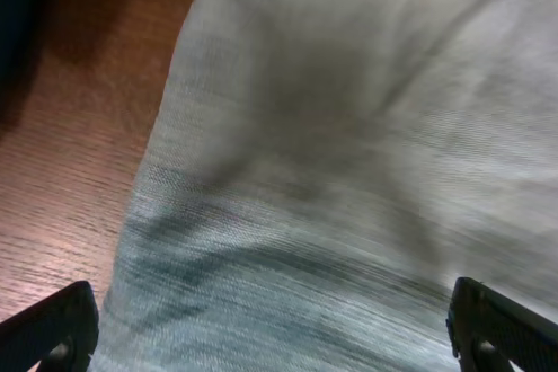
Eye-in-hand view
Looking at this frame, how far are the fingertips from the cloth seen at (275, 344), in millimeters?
~17 mm
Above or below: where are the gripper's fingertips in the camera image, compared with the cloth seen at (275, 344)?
above
